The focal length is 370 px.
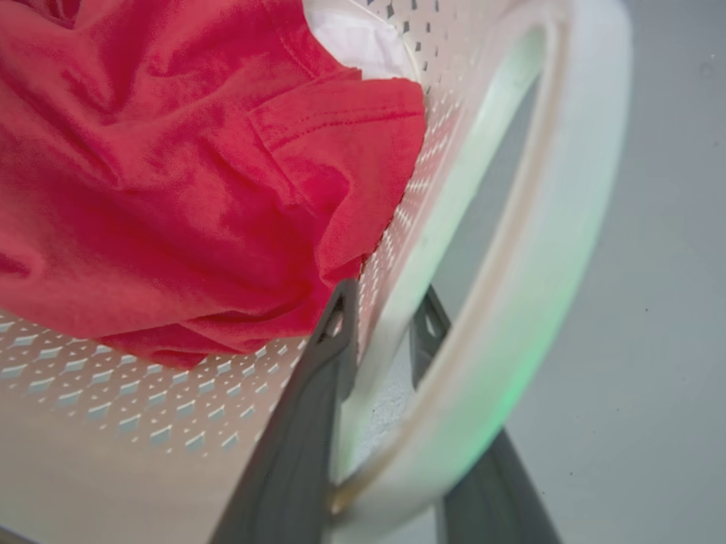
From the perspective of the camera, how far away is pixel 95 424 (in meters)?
0.150

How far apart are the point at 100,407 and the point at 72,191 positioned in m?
0.090

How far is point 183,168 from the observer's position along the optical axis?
0.166 m

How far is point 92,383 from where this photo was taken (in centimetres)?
16.3

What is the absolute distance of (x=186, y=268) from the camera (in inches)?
6.65

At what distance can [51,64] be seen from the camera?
153 mm

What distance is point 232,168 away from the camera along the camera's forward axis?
17.3 cm

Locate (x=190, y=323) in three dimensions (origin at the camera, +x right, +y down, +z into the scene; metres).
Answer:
(-0.077, 0.023, 0.169)

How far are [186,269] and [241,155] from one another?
0.187ft

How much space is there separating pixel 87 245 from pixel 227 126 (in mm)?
76

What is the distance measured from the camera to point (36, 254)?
14.0 centimetres

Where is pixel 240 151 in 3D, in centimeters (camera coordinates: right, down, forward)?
(-5.5, -5.5, 17.1)

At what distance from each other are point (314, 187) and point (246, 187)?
1.25 inches

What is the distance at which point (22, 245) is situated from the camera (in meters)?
0.139

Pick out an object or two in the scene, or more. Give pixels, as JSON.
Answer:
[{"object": "wall", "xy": [387, 248]}]
